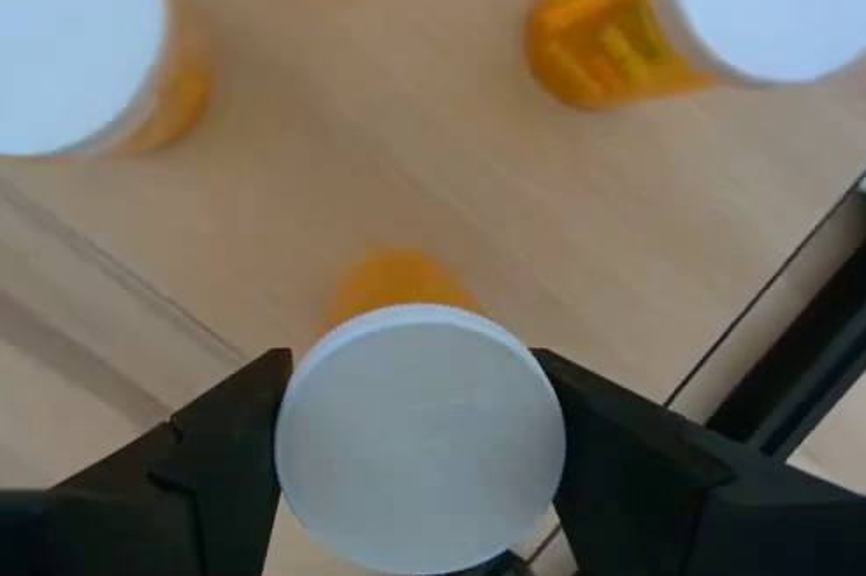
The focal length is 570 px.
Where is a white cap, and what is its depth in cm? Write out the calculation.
Position in the image: (422, 425)
Endpoints: (276, 439), (564, 439)
Apparent span = 564 - 276 = 288 px
Real span ~ 4.4 cm
Distance = focal length * real span / apparent span = 570 * 4.4 / 288 = 8.7 cm
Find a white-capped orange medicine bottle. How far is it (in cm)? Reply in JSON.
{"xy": [656, 23], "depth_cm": 9.8}
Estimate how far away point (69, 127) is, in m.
0.086
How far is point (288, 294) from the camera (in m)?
0.161
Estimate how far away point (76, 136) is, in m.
0.086
